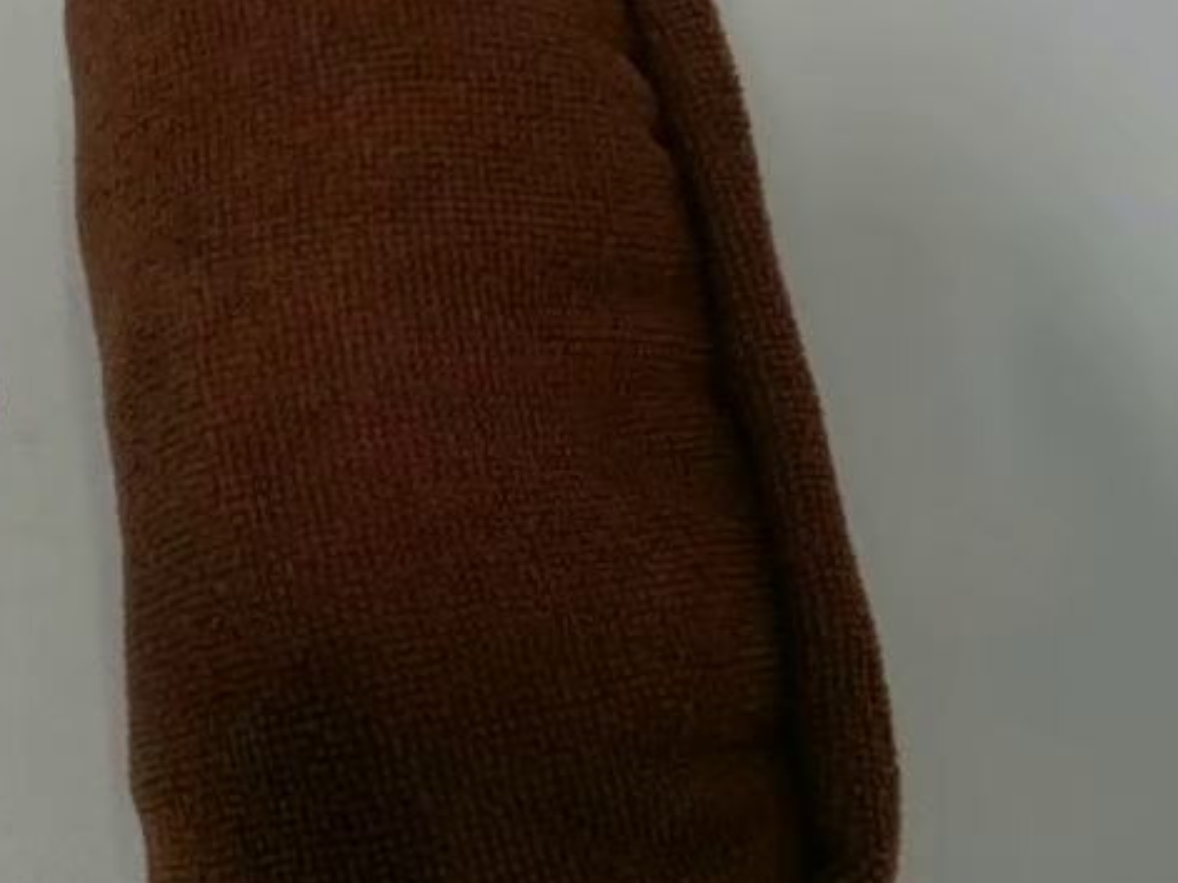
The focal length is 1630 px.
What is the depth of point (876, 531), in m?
0.223
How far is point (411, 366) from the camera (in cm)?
15.9
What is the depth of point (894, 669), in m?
0.218
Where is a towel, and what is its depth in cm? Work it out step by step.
Pixel: (453, 444)
Edges: (110, 450), (814, 384)
Apparent span = √((814 − 110)² + (450 − 384)²) = 707 px
True span ≈ 7.4 cm
Distance = focal length × true span / apparent span = 1630 × 7.4 / 707 = 17.1 cm
